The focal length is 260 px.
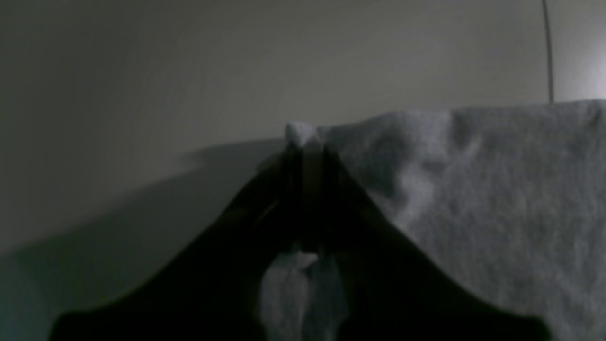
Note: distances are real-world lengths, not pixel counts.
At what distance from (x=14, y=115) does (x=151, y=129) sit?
0.069 m

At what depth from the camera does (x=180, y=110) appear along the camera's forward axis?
120 mm

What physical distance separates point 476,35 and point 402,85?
0.137ft

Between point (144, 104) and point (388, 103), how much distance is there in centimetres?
11.4

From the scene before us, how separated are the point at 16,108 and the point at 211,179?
10.3 cm

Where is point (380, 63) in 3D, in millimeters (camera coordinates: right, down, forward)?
(34, -51, 119)

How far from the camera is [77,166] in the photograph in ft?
0.395

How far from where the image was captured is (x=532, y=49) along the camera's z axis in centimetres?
11.8

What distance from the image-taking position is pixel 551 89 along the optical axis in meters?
0.117

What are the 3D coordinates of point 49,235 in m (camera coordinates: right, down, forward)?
(-0.123, 0.029, 0.120)

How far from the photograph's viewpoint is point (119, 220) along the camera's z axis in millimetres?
120

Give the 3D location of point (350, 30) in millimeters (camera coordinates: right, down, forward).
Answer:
(20, -67, 119)

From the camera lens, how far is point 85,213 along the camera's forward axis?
0.393 ft

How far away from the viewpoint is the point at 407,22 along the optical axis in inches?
4.69

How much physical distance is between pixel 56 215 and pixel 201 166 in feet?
0.241

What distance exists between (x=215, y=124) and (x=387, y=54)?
86mm

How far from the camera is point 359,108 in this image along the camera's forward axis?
0.118 metres

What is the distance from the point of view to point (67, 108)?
4.77 inches
